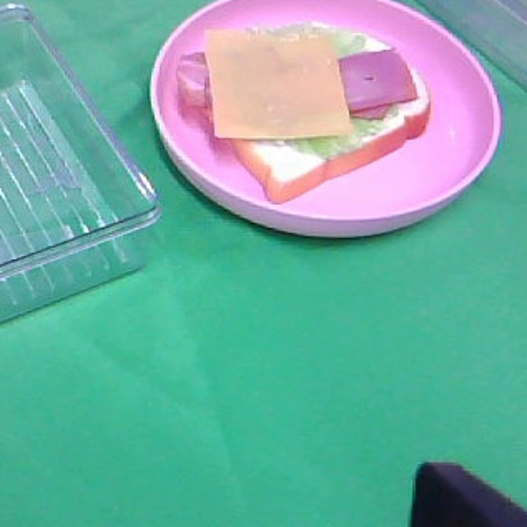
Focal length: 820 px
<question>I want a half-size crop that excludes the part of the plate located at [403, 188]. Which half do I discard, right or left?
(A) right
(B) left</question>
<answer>A</answer>
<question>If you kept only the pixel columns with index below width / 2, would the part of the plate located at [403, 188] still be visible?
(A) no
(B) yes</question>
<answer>A</answer>
